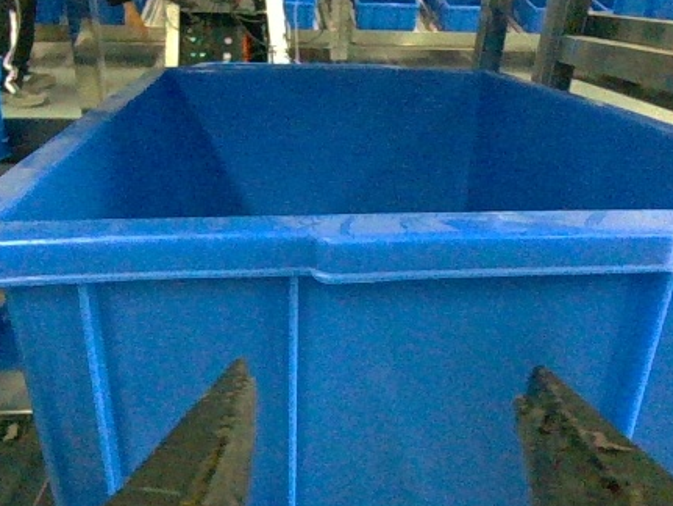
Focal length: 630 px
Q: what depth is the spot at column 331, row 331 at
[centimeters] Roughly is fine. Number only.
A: 22
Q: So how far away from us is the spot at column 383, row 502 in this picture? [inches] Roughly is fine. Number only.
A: 10
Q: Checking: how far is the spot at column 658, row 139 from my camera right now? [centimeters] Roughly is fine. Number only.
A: 38
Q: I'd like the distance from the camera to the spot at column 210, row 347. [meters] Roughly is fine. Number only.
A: 0.22
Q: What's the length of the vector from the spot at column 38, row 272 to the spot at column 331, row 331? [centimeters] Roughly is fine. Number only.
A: 10
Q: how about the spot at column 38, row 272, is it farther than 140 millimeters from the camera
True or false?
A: True.
